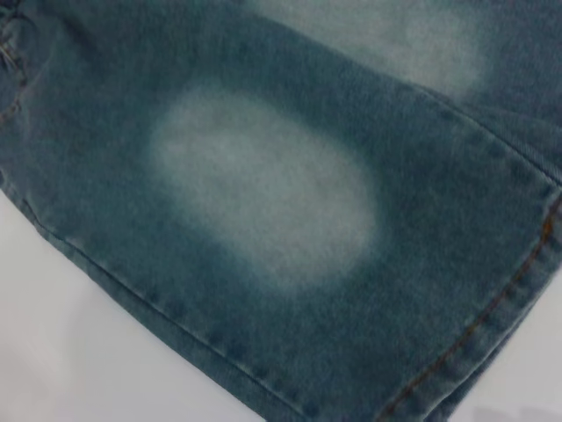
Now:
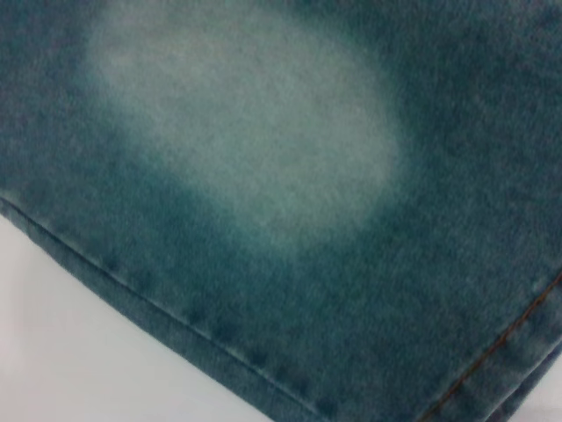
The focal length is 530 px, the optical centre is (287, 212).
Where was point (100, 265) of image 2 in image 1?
[143, 297]
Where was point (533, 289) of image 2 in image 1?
[465, 324]
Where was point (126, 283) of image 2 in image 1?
[162, 311]
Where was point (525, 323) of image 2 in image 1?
[459, 348]
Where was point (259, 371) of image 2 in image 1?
[261, 382]
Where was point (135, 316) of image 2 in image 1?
[167, 338]
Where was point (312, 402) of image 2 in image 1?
[299, 406]
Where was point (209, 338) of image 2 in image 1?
[224, 355]
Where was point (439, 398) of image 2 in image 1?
[393, 400]
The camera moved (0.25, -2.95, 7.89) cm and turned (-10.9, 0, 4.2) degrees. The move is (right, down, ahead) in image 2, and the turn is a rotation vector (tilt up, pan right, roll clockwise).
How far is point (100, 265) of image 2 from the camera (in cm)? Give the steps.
Same point in image 1: (143, 297)
Lens distortion: small
Corrected for the turn = (143, 297) rotated by (10.9, 0, -4.2) degrees = (148, 206)
Shift in y = 206 - 265 = -59 px
Pixels from centre = 206 - 212 = -6 px
Depth = (focal length * move down - pixels from centre * move ahead) / shift = (530 * (-2.95) - (-6) * 7.89) / (-59) = (-1563.5 - (-47.34)) / (-59) = -1516.16 / (-59) = 25.7 cm
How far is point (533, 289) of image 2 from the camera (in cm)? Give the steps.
Same point in image 1: (465, 324)
Lens distortion: small
Corrected for the turn = (465, 324) rotated by (10.9, 0, -4.2) degrees = (466, 209)
Shift in y = 209 - 289 = -80 px
Pixels from centre = 209 - 212 = -3 px
Depth = (focal length * move down - pixels from centre * move ahead) / shift = (530 * (-2.95) - (-3) * 7.89) / (-80) = (-1563.5 - (-23.67)) / (-80) = -1539.83 / (-80) = 19.2 cm
